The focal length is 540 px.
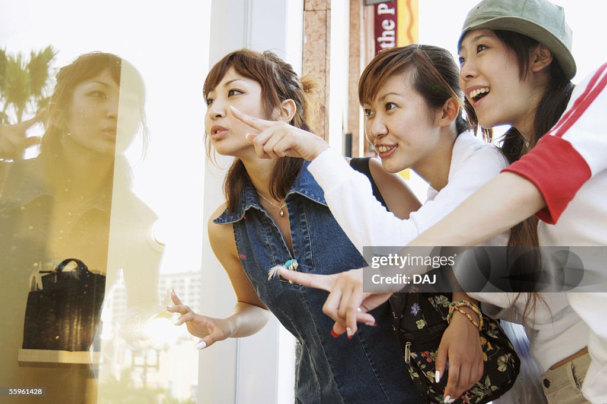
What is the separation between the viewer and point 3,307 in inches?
40.7

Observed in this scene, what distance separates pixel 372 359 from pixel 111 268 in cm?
63

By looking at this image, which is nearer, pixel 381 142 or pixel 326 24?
pixel 381 142

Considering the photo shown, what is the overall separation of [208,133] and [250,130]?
0.10 metres

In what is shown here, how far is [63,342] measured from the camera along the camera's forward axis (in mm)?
1125

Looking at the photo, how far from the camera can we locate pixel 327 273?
1.13m

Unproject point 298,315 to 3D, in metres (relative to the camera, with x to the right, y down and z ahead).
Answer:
(-0.01, 0.25, 1.19)

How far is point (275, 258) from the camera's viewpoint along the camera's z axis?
3.92 feet

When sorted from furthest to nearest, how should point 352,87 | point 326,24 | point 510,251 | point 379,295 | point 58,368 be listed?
1. point 352,87
2. point 326,24
3. point 58,368
4. point 510,251
5. point 379,295

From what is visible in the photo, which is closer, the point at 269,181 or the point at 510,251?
the point at 510,251

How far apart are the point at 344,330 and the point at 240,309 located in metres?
0.65

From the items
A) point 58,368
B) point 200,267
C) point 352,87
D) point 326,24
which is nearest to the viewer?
point 58,368

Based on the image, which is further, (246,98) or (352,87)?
(352,87)

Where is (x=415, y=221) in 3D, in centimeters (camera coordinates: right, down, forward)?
(18, 3, 88)

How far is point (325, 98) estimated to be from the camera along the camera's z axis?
2.26 m

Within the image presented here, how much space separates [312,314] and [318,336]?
5 cm

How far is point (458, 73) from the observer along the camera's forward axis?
3.94 ft

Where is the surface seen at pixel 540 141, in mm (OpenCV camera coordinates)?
(316, -81, 715)

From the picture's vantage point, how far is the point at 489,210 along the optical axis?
0.70 m

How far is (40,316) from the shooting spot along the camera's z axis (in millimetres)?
1088

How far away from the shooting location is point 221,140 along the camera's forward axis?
124 cm

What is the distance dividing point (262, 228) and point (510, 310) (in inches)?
22.0

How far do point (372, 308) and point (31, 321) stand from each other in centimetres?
73
